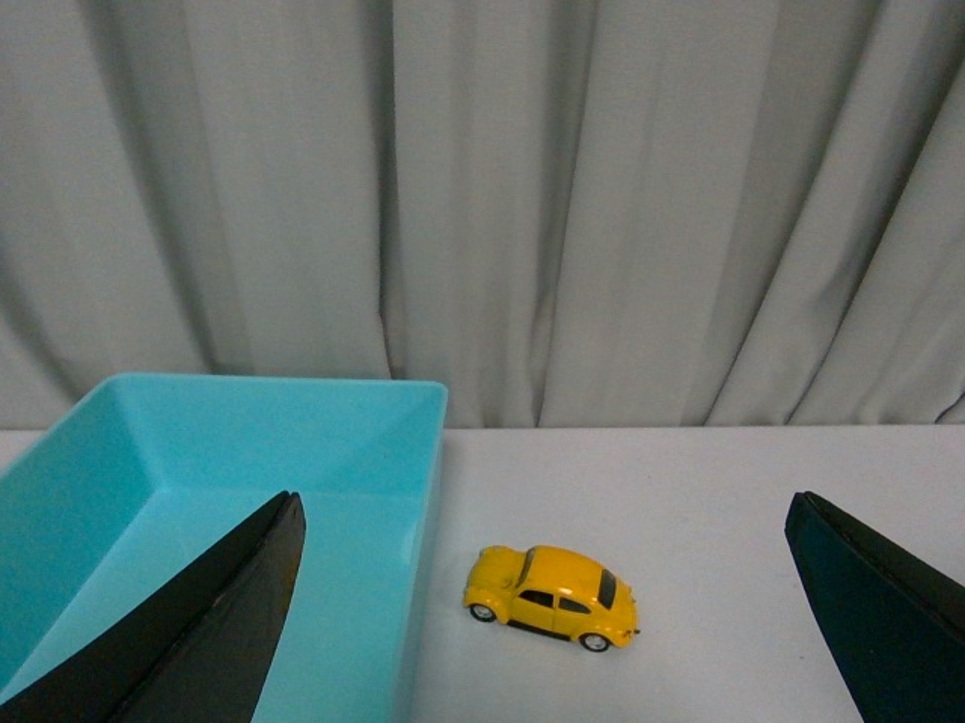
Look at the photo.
[INFO] forward gap from fingertips along the approach axis to the toy @ (x=551, y=595): 15.9 centimeters.
[INFO] the toy @ (x=551, y=595) alignment move from the gripper's centerline: Right: 3.1 centimeters and down: 21.8 centimeters.
